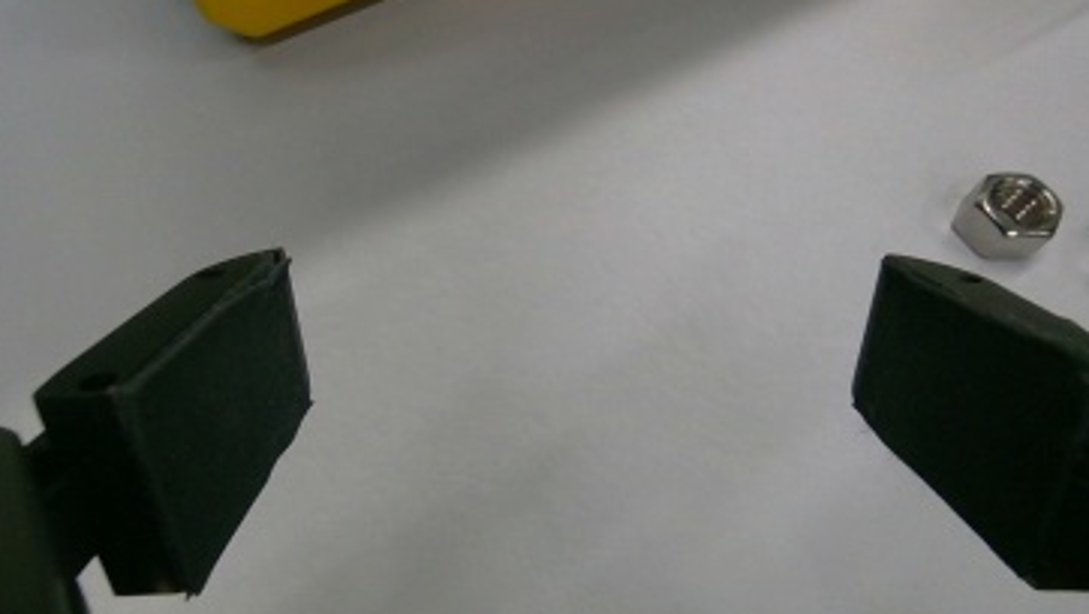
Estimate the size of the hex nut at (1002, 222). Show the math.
True size ≈ 2.4 cm
Edge pixels: (976, 249), (1042, 183)
Apparent size = √((1042 - 976)² + (249 - 183)²) = 93 px
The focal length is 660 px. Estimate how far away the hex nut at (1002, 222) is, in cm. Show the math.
Distance = focal length · true size / apparent size = 660 · 2.4 / 93 = 17.0 cm
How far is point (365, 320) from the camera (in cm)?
17.3
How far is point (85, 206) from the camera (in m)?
0.189
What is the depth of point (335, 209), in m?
0.189
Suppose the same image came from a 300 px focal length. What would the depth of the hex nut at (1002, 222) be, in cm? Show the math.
Distance = focal length · true size / apparent size = 300 · 2.4 / 93 = 7.7 cm
